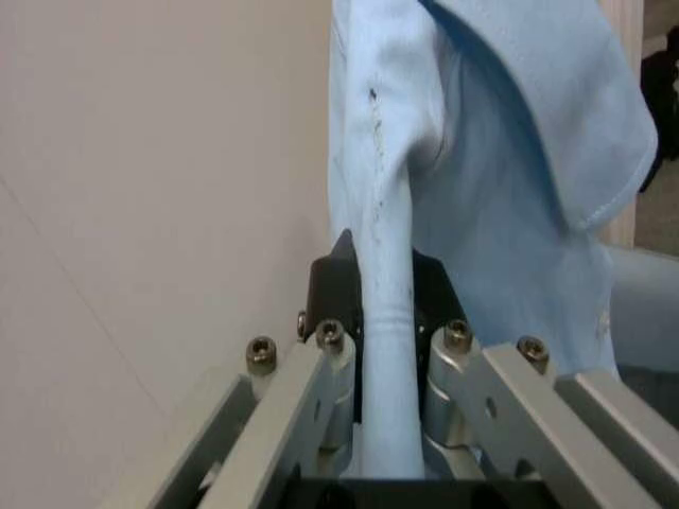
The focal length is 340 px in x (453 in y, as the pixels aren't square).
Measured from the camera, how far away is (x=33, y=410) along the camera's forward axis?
352 mm

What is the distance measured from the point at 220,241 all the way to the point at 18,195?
0.230 m

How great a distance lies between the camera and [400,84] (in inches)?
4.96

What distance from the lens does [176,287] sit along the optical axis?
474 millimetres

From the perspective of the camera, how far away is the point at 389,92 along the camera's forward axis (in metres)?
0.126

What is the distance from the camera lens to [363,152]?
0.404 feet

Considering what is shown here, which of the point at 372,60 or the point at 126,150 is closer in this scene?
the point at 372,60

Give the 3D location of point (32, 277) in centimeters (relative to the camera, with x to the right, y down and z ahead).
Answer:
(-31.4, 1.7, 35.4)

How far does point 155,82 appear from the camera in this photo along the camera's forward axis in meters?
0.455

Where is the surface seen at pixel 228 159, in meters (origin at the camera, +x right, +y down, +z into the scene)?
(-0.165, -0.110, 0.530)

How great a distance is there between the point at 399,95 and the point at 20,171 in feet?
1.339

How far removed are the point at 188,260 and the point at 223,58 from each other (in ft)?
0.787

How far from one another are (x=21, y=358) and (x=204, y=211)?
23.7cm

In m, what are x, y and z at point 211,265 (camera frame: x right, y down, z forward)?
(-0.186, 0.012, 0.514)

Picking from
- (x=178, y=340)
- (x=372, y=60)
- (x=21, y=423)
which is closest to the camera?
(x=372, y=60)

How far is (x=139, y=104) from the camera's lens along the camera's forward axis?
1.438 feet

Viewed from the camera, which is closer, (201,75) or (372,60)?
(372,60)

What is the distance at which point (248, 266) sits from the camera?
0.560m

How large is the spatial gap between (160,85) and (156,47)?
0.122 ft

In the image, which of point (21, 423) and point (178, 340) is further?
point (178, 340)

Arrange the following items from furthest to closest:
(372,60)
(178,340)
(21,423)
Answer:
1. (178,340)
2. (21,423)
3. (372,60)

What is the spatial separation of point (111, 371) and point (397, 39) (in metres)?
0.436

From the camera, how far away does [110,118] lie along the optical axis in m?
0.412
